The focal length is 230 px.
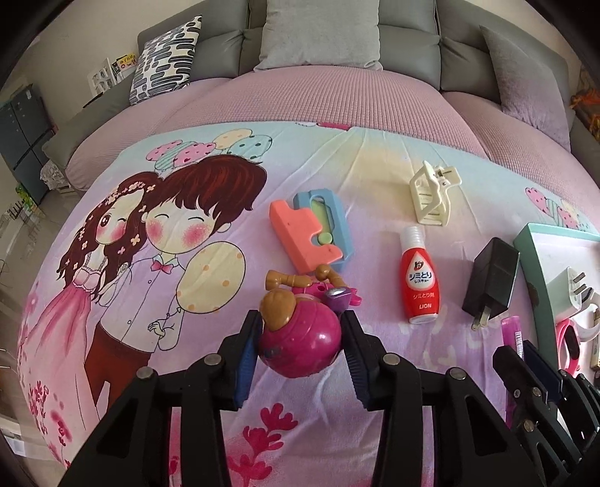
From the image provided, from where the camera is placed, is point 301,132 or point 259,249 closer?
point 259,249

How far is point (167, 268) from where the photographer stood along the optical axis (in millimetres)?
187

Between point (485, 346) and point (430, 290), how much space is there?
0.232ft

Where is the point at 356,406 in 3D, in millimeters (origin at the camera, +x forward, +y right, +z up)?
(119, 36, -93)

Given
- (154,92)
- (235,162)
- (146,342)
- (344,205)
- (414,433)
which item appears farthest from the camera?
(154,92)

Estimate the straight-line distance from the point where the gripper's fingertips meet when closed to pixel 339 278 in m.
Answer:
0.035

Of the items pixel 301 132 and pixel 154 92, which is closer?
pixel 301 132

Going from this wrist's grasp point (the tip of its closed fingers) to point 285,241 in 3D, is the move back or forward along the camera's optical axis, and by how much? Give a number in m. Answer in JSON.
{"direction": "forward", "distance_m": 0.041}

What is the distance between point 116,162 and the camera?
0.327m

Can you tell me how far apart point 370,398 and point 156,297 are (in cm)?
18.4

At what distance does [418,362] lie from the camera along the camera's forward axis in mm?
129

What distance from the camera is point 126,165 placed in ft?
0.980

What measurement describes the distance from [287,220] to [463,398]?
0.156 meters

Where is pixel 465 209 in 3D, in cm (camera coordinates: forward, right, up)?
(18.9, 17.2, 5.0)

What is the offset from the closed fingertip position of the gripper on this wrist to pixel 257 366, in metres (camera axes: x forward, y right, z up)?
(0.008, -0.027, -0.037)

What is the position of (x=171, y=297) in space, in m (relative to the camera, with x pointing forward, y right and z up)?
(0.171, -0.107, -0.033)

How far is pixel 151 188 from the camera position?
241mm

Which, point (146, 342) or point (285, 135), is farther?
point (285, 135)

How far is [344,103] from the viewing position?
346 millimetres

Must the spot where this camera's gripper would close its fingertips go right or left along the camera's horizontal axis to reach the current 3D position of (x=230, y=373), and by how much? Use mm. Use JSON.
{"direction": "left", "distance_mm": 24}

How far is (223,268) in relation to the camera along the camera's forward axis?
0.591ft

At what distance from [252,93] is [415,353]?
558mm

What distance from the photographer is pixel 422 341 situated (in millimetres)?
136

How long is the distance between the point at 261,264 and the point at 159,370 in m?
0.118

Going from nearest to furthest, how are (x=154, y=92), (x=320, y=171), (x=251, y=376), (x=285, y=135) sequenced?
(x=251, y=376), (x=320, y=171), (x=285, y=135), (x=154, y=92)

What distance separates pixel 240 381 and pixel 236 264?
12.0 centimetres

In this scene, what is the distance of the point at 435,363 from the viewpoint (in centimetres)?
12.6
